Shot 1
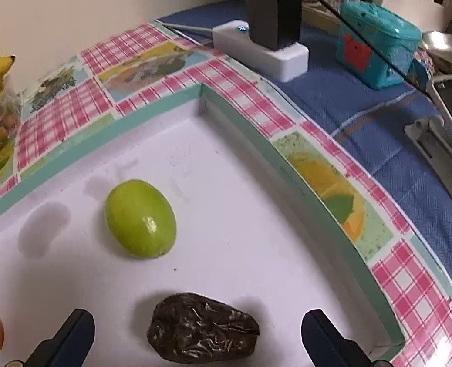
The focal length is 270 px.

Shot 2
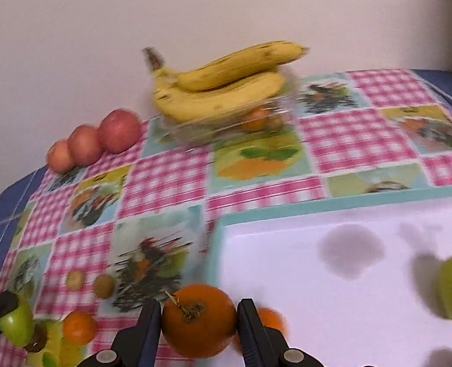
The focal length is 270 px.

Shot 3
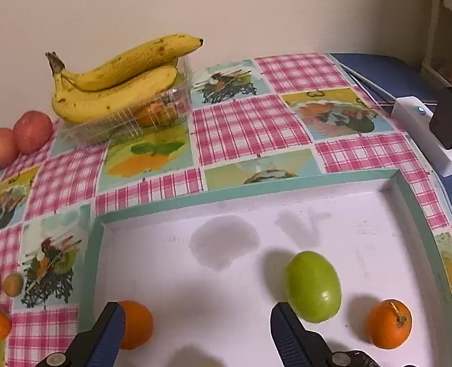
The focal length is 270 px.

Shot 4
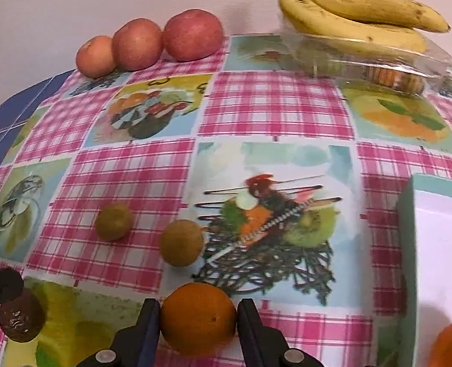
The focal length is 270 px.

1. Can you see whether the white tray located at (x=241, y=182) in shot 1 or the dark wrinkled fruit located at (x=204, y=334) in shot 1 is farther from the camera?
The white tray is farther.
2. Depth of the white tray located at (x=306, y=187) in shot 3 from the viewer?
Its depth is about 228 mm.
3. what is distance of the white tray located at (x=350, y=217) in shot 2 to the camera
The camera is 218 mm from the white tray located at (x=350, y=217) in shot 2.
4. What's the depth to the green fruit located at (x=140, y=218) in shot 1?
I'd estimate 139 mm.
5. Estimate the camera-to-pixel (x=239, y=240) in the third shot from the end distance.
About 241 mm.
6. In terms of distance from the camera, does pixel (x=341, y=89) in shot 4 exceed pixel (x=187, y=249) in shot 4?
Yes.
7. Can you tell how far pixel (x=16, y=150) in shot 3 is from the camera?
Roughly 388 mm from the viewpoint.
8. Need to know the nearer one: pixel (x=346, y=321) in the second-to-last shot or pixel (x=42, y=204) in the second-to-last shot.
Pixel (x=346, y=321) in the second-to-last shot is nearer.
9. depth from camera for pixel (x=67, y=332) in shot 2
Looks like 196 mm.
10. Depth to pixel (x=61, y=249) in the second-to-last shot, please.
It's roughly 247 mm from the lens.
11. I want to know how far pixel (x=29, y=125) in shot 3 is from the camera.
Close to 358 mm.
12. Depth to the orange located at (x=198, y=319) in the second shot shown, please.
Its depth is about 96 mm.
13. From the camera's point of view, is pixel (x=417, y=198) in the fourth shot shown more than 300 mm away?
No.
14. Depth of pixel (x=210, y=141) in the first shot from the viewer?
Approximately 211 mm.
